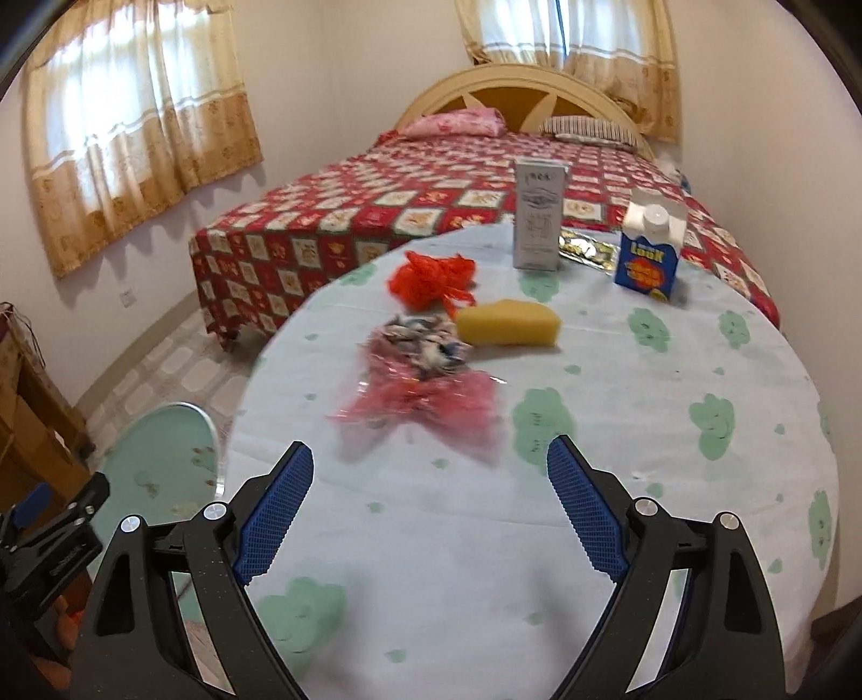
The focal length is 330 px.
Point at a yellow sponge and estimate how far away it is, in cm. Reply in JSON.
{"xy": [509, 322], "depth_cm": 25.9}
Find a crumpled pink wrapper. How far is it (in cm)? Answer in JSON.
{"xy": [426, 401], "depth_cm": 22.0}
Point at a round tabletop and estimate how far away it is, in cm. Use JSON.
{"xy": [674, 485], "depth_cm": 15.9}
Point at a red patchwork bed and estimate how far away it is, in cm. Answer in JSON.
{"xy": [431, 205], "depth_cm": 60.1}
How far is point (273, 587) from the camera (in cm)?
13.3
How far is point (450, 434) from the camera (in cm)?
22.0
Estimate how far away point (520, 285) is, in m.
0.346
